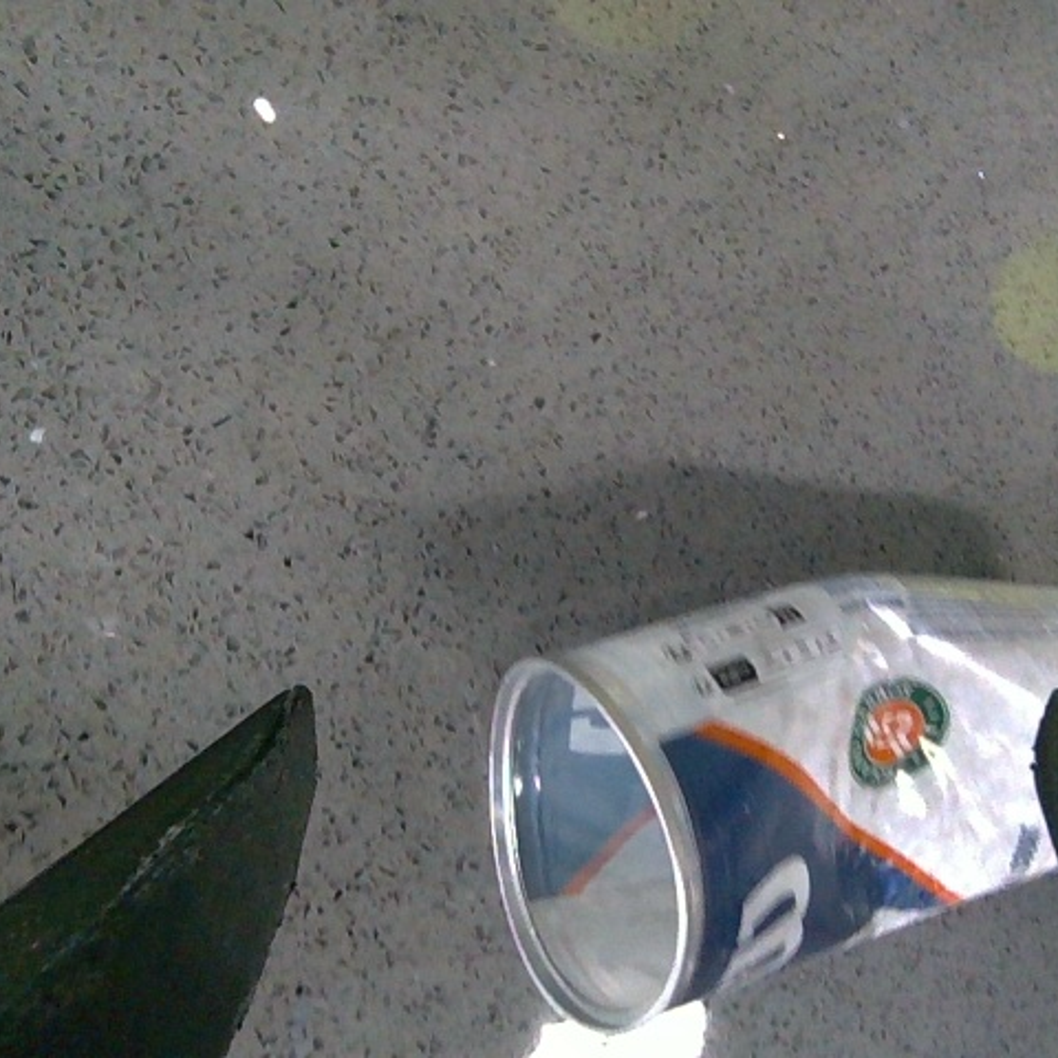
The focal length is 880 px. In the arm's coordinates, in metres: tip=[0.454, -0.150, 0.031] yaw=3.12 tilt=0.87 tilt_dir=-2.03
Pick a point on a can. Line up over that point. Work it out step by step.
Can: pixel (743, 787)
Where the gripper would land: (388, 738)
Error right in the picture: about 0.051 m
Error up in the picture: about -0.009 m
Picture right, in the arm's axes = (cos(yaw), sin(yaw)) = (cos(3.12), sin(3.12)) = (-1.000, 0.022)
Picture up, in the arm's axes = (-sin(yaw), cos(yaw)) = (-0.022, -1.000)
Move = error right * picture right + error up * picture up = 0.051 * (-1.000, 0.022) + (-0.009) * (-0.022, -1.000) = (-0.051, 0.010) m
New position = tip + move = (0.454, -0.150) + (-0.051, 0.010) = (0.403, -0.140) m
Length of the move = sqrt((-0.051)^2 + 0.010^2) = 0.052 m
Lined up before the move (within 0.02 m)? 0.052 >= 0.02, so no
